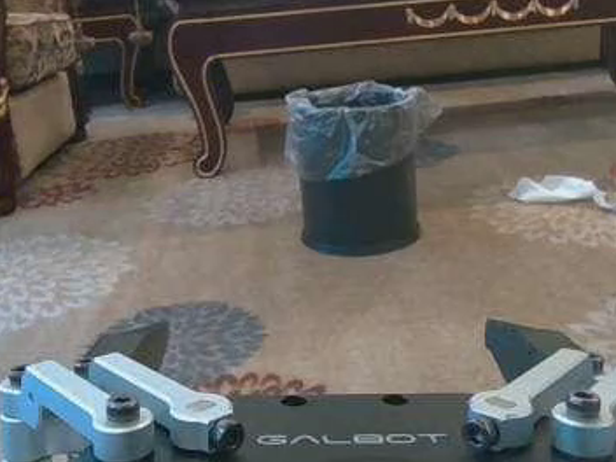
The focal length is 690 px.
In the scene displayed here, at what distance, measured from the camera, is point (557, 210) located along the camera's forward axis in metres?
1.372

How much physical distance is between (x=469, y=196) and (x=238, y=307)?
64.7cm

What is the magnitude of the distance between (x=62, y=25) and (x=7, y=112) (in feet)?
1.625

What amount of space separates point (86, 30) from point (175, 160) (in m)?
1.197

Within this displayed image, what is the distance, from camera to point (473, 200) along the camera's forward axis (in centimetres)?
147.2

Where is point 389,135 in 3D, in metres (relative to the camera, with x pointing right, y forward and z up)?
(0.139, 1.173, 0.164)

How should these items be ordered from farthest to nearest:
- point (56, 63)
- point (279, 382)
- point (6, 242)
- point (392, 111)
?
point (56, 63) → point (6, 242) → point (392, 111) → point (279, 382)

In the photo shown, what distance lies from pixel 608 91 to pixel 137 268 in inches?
77.07

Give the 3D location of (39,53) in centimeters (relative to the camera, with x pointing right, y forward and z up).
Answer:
(-71.2, 178.0, 47.1)

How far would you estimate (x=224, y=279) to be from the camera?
1195 millimetres

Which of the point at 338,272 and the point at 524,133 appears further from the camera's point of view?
the point at 524,133

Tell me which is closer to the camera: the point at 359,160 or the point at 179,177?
the point at 359,160

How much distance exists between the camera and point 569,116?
2174mm

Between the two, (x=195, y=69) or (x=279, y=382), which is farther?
(x=195, y=69)

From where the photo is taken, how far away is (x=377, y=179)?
3.900ft

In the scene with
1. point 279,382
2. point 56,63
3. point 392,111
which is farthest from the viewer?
point 56,63

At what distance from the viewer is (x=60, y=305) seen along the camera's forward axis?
1136 millimetres

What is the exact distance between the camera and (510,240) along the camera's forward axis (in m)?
1.255

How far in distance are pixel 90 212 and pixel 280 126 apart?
958 millimetres

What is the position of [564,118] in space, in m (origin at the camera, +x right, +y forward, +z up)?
(0.803, 2.154, 0.355)

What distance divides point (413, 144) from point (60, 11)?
1.509m

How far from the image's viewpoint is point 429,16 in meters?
1.745

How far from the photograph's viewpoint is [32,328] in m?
1.068
